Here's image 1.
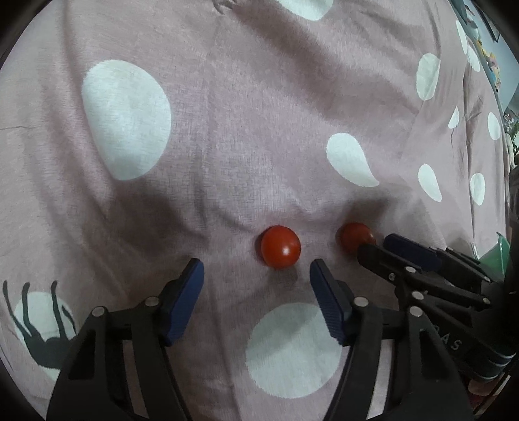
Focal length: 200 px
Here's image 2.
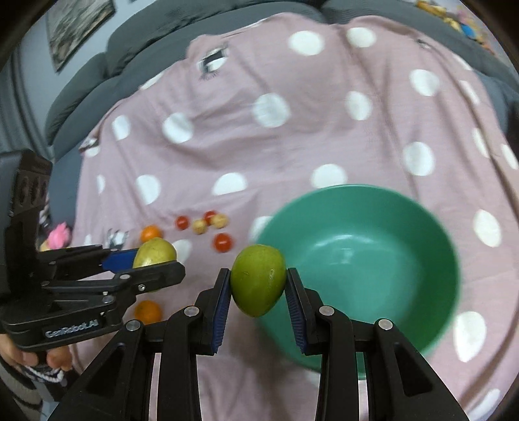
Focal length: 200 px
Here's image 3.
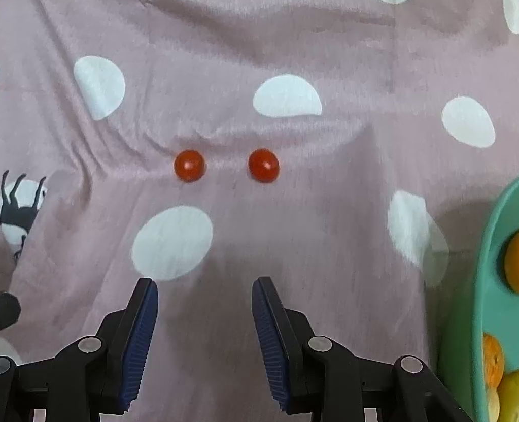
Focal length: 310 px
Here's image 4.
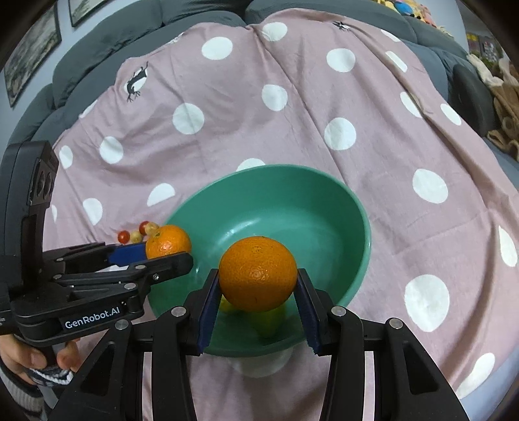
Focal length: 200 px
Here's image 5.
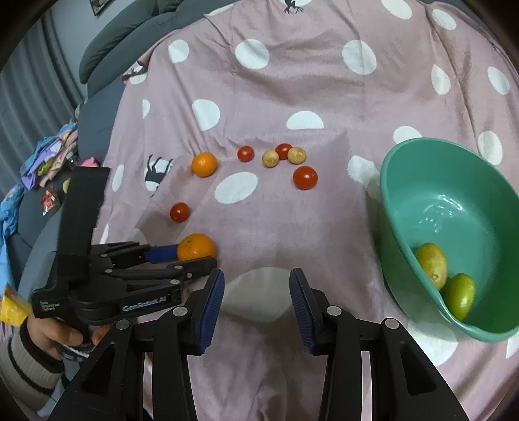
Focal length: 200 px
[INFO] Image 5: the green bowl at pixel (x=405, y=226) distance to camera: 17 cm
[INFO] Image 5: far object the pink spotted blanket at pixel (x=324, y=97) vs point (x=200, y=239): the pink spotted blanket at pixel (x=324, y=97)
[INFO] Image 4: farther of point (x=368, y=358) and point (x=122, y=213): point (x=122, y=213)
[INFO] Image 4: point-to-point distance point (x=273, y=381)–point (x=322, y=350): 11 cm
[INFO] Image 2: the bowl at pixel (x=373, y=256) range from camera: 22 cm
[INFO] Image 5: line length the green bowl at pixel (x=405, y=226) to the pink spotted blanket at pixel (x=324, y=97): 27 cm
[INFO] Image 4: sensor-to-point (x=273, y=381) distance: 13 cm
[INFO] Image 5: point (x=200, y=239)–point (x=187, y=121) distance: 28 cm
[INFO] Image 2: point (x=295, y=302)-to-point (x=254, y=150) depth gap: 31 cm
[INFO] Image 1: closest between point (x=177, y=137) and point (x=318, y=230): point (x=177, y=137)
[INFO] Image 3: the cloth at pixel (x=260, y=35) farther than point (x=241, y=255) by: 5 cm
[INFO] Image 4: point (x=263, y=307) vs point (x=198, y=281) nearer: point (x=263, y=307)
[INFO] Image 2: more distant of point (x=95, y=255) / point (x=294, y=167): point (x=294, y=167)
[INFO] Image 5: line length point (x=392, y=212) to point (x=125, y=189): 44 cm
